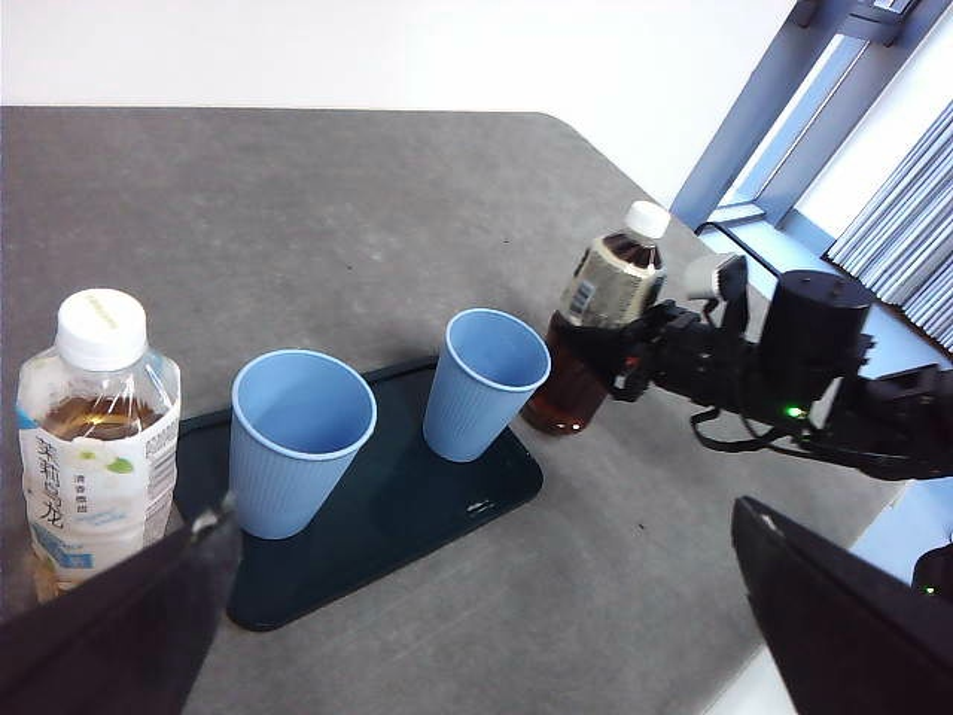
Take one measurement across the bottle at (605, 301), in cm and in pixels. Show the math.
Physical size ≈ 22.1 cm
Endpoints: (540, 430), (656, 204)
Size in pixels = √((656 - 540)² + (430 - 204)²) = 254 px
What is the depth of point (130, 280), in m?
0.557
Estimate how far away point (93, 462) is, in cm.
27.7
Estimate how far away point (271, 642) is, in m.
0.402
